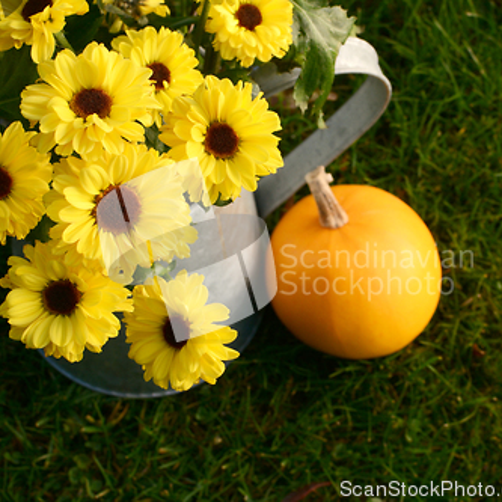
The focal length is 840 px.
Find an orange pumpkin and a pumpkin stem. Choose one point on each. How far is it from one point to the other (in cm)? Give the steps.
Orange pumpkin: at (355, 270), depth ≈ 66.8 cm
Pumpkin stem: at (326, 199), depth ≈ 66.2 cm
Difference in the image plane ≈ 6.1 cm
Depth difference = 66.8 - 66.2 = 0.6 cm
Straight-line distance = √(difference in the image plane² + depth difference²) = √(6.1² + 0.6²) = 6.1 cm
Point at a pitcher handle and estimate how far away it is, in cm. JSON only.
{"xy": [336, 124], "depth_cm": 67.5}
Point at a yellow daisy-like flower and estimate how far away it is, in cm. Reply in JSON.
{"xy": [121, 207], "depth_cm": 43.0}
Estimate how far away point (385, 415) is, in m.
0.791
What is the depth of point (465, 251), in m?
0.835
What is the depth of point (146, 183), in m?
0.426
